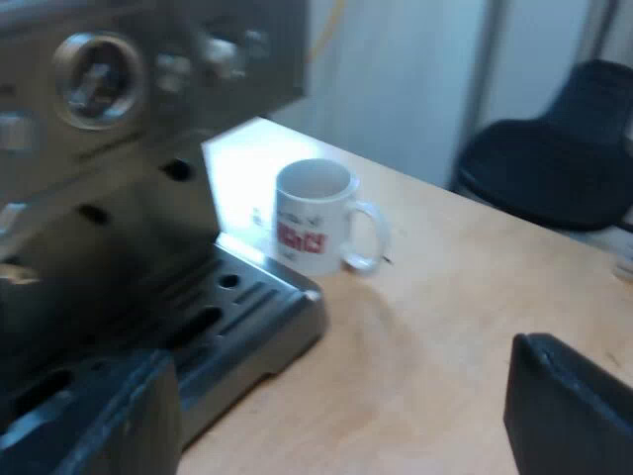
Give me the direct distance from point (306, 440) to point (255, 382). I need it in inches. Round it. 3 in
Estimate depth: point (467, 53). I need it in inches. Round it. 52 in
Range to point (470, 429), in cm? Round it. 46 cm
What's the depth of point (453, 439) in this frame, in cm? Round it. 46 cm
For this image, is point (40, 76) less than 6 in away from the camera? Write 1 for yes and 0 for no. 0
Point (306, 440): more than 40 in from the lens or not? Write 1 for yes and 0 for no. 0
